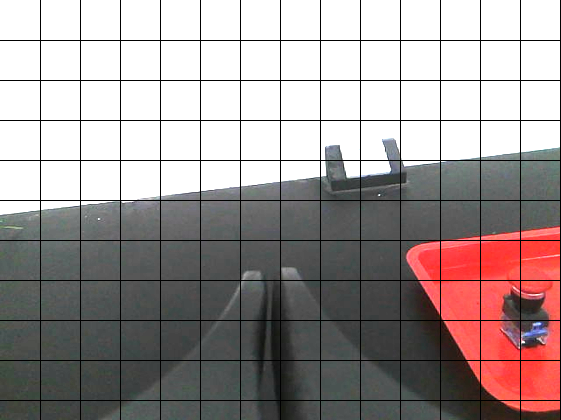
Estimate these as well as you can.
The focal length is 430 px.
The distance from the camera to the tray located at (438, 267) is fifty-seven centimetres.
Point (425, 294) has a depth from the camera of fifty-three centimetres.
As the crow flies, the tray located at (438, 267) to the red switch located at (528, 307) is fifteen centimetres.
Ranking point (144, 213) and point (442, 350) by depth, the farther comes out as point (144, 213).
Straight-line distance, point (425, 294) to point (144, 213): fifty-six centimetres.
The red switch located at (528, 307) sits forty-two centimetres from the camera.
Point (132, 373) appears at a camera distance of forty-eight centimetres.
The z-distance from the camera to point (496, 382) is thirty-seven centimetres.
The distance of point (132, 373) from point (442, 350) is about thirty-three centimetres.
